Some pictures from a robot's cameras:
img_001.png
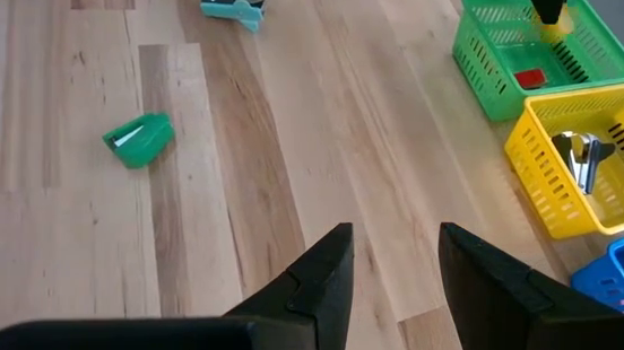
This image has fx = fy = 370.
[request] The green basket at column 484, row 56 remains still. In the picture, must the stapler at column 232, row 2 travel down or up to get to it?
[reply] down
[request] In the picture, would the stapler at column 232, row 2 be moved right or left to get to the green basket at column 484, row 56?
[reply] right
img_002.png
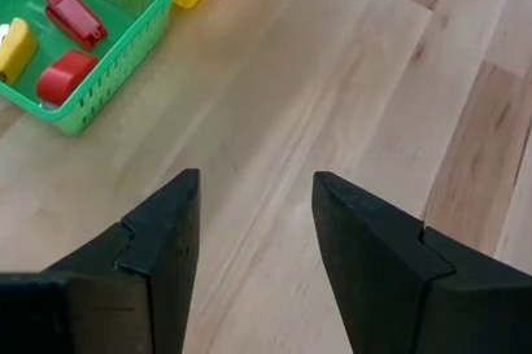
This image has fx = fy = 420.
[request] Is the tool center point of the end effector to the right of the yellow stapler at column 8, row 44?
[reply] yes
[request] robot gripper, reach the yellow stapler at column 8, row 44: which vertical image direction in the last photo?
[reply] up
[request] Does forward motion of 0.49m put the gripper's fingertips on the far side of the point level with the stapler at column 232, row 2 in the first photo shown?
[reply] yes
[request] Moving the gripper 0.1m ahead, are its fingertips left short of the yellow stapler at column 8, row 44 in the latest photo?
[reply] yes
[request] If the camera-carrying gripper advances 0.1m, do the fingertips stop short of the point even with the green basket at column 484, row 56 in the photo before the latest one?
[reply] yes
